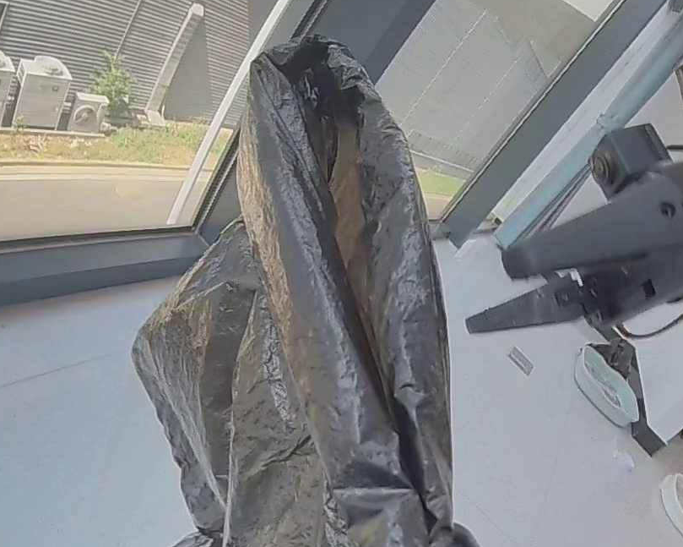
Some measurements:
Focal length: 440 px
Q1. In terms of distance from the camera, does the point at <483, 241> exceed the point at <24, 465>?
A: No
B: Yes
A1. B

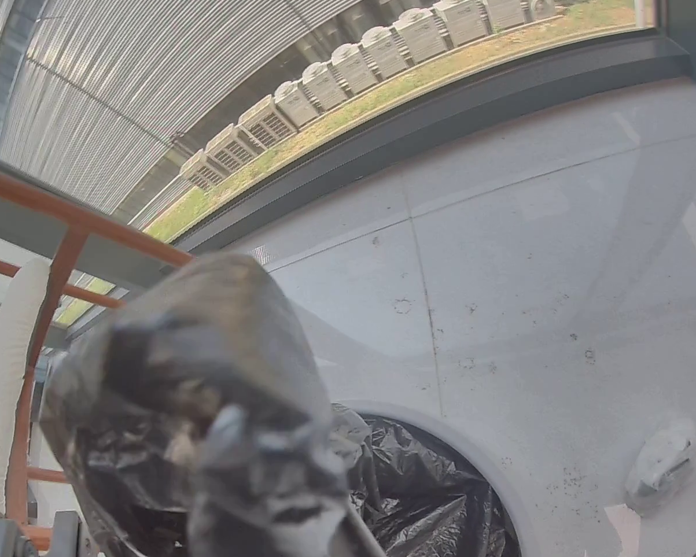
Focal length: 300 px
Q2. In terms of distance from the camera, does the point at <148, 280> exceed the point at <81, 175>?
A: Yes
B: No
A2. A

